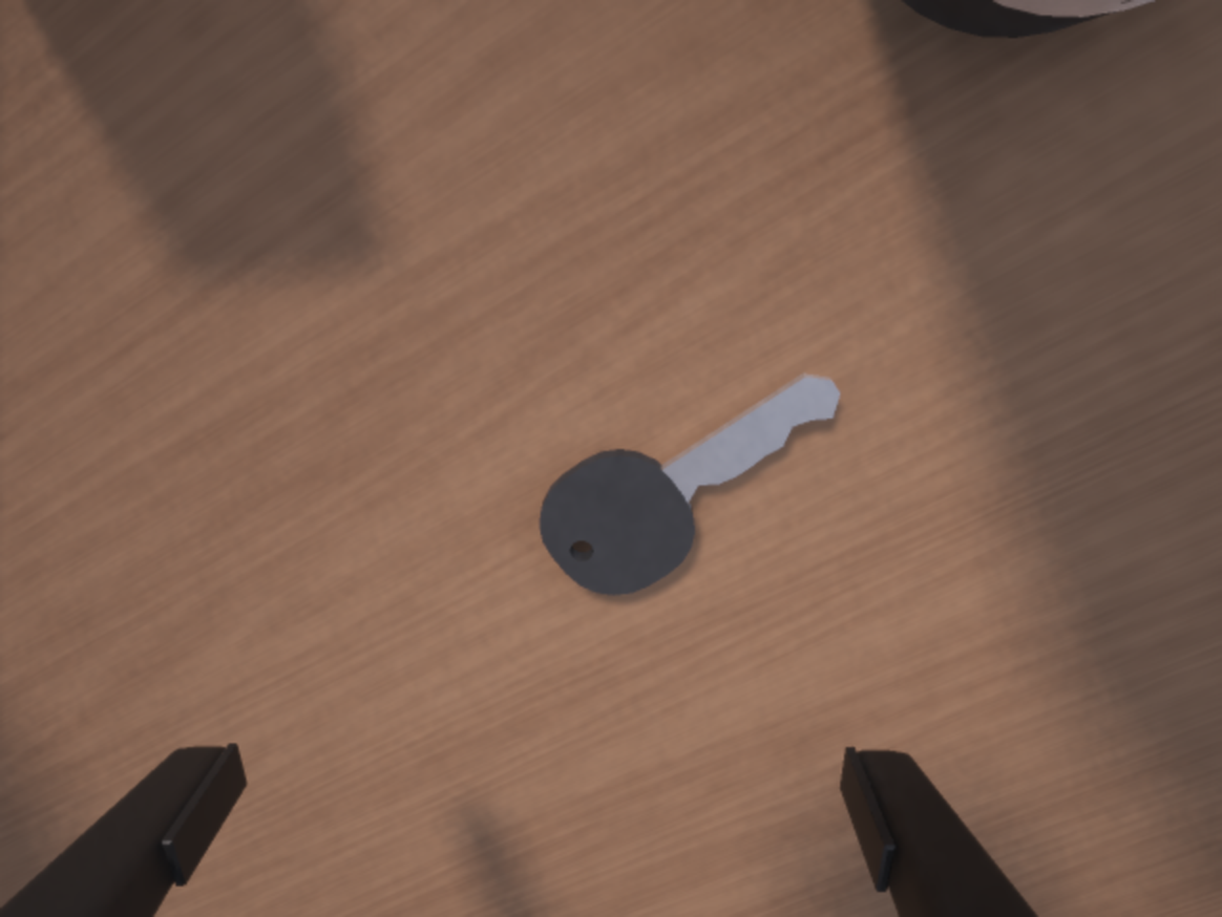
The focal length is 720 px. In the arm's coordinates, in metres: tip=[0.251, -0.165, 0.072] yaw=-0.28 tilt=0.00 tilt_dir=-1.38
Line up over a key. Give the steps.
Key: at (655, 495)
Going straight down, the gripper lands at: (565, 581)
Offset right in the picture ≈ 0.016 m
Offset up in the picture ≈ 0.018 m
Picture right, in the arm's axes = (cos(yaw), sin(yaw)) = (cos(-0.28), sin(-0.28)) = (0.961, -0.276)
Picture up, in the arm's axes = (-sin(yaw), cos(yaw)) = (0.276, 0.961)
Move = offset right × picture right + offset up × picture up = 0.016 × (0.961, -0.276) + 0.018 × (0.276, 0.961) = (0.020, 0.013) m
Goal = tip + move = (0.251, -0.165) + (0.020, 0.013) = (0.271, -0.152) m
Length of the move = √(0.020² + 0.013²) = 0.024 m
Lined up before moving (within 0.02 m)? 0.024 ≥ 0.02, so no
